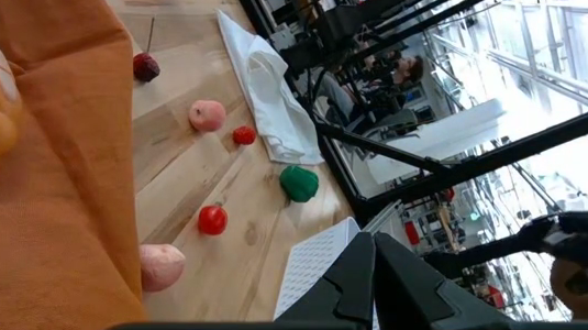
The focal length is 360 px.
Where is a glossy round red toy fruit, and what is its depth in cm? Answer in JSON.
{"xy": [213, 215], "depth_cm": 30.4}
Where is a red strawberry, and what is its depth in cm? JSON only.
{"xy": [147, 69], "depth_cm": 29.1}
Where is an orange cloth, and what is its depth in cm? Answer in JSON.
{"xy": [66, 275], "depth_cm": 15.6}
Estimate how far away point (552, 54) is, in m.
3.63
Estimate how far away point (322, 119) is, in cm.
75.3
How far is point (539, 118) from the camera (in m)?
3.83
